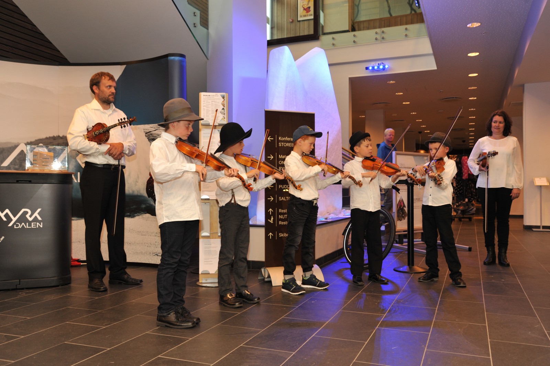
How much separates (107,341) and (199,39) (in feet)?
15.3

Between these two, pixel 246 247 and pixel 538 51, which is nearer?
pixel 246 247

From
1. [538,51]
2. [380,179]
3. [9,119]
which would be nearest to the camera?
[380,179]

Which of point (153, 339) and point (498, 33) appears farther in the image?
point (498, 33)

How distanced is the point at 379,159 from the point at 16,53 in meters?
5.69

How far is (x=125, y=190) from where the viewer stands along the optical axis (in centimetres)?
541

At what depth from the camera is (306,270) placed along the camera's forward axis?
4.12 metres

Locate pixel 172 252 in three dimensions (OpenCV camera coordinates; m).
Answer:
(-0.69, 0.47, 2.94)

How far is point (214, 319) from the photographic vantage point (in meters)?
3.13

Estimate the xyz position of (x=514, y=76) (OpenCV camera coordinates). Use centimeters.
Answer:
(485, -215, 889)

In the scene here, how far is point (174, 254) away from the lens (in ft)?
9.67

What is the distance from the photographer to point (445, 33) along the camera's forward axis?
7141mm

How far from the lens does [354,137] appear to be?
4.31 meters

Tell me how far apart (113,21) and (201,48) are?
1369 mm

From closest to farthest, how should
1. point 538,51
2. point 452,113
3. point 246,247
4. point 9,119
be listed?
1. point 246,247
2. point 9,119
3. point 538,51
4. point 452,113

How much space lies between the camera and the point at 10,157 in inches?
209

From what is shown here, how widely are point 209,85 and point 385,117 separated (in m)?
10.8

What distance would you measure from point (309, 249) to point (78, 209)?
10.3 ft

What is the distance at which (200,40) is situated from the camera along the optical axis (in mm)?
6262

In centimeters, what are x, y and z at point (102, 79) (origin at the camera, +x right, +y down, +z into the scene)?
(-161, -96, 409)

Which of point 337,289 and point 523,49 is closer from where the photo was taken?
point 337,289

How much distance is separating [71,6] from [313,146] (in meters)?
4.33

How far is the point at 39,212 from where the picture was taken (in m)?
4.13
